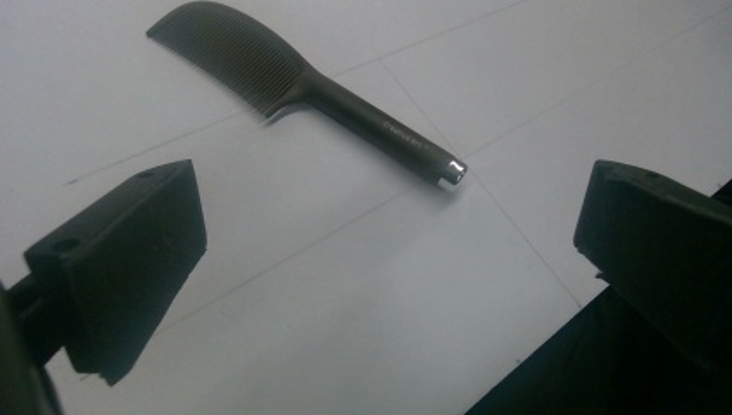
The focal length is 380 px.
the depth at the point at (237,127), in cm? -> 21.9
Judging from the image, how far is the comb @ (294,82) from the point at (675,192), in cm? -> 20.2
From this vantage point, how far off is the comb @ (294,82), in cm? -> 22.8
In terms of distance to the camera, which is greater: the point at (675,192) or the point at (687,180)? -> point at (687,180)
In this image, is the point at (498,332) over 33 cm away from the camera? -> No
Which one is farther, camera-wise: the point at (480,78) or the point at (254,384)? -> point at (480,78)
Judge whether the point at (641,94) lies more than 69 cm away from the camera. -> No
